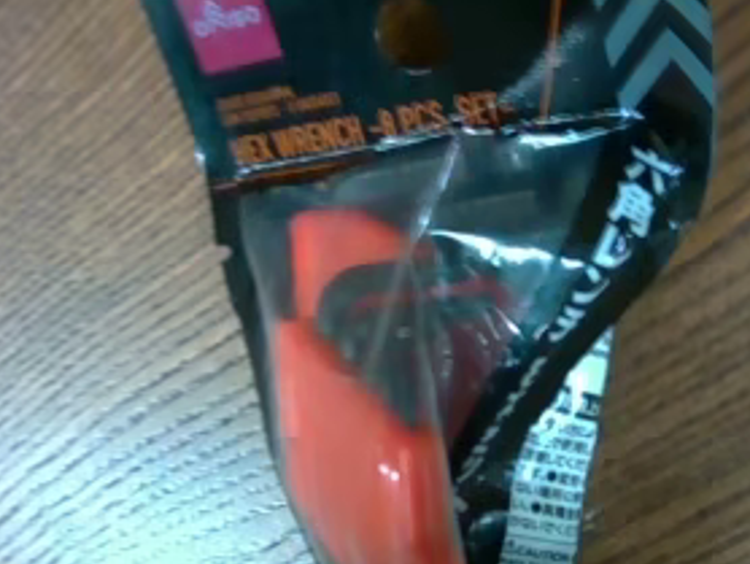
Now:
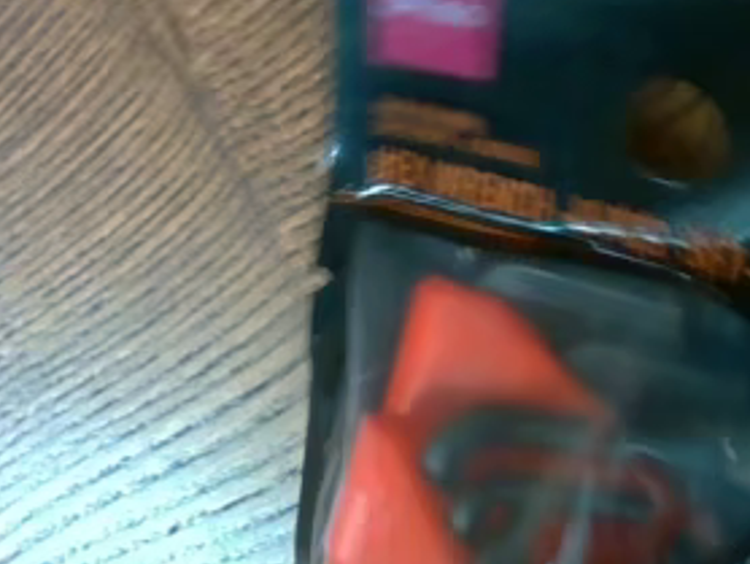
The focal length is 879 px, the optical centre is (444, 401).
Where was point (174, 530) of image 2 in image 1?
[226, 422]
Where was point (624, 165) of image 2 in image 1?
moved
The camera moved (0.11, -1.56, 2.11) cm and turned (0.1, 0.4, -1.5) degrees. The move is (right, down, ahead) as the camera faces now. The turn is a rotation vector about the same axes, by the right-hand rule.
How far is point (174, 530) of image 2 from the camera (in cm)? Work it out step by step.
In image 1: (226, 422)
Lens distortion: small
With the camera's turn undone = (226, 422) rotated by (-0.1, -0.4, 1.5) degrees = (219, 418)
Shift in y = 418 - 530 = -112 px
Pixels from centre = 418 - 401 = 17 px
Depth = (focal length * move down - pixels from centre * move ahead) / shift = (879 * (-1.56) - 17 * 2.11) / (-112) = (-1371.24 - 35.87) / (-112) = -1407.11 / (-112) = 12.6 cm
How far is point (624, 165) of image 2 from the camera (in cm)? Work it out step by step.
In image 1: it moved, so can't triangulate
Depth ≈ 9.7 cm
